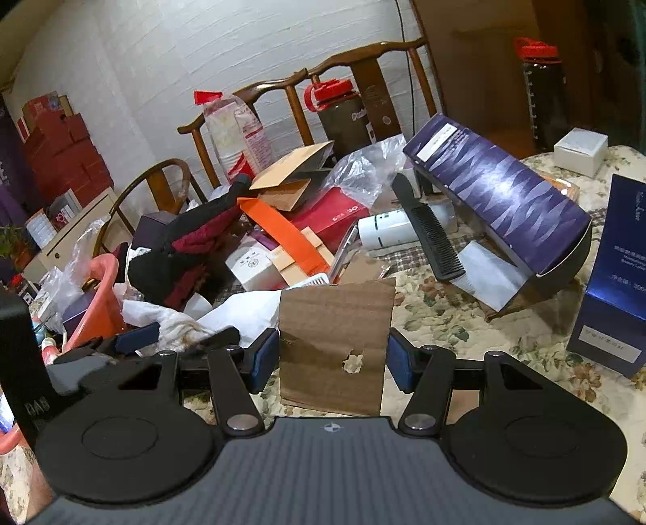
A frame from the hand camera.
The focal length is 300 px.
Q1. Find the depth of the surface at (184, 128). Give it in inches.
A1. about 35.8 in

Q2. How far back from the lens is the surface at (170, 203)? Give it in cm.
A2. about 135.4 cm

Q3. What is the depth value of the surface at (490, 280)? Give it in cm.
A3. about 22.0 cm

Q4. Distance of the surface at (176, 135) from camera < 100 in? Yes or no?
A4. yes

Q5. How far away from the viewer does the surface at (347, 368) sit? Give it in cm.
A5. about 13.0 cm

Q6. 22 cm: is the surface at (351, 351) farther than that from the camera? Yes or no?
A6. no

